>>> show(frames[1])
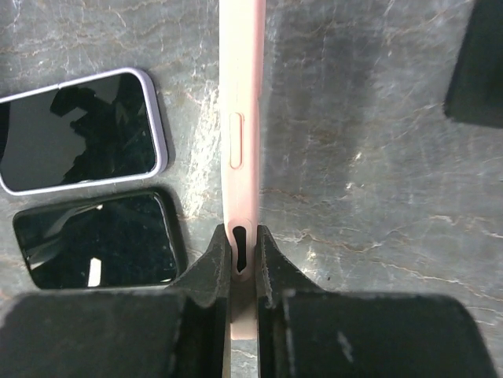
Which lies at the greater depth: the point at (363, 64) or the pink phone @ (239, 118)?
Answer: The point at (363, 64).
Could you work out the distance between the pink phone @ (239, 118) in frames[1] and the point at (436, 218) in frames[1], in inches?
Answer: About 6.1in.
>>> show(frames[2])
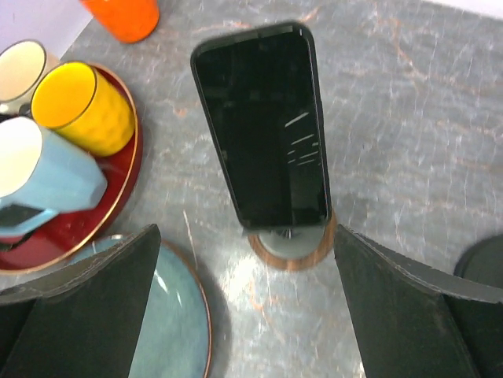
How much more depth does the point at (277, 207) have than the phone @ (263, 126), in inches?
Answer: About 1.4in.
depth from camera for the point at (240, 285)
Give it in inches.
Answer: About 12.6in.
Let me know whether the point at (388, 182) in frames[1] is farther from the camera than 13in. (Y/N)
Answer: N.
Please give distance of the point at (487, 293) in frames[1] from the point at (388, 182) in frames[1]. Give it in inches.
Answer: About 3.7in.
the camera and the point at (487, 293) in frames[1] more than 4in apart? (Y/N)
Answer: Y.
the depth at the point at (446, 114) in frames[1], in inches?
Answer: About 6.8in.
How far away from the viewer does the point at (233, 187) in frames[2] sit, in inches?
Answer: About 9.3in.
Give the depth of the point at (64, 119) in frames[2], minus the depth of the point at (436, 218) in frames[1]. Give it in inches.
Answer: 5.5in.
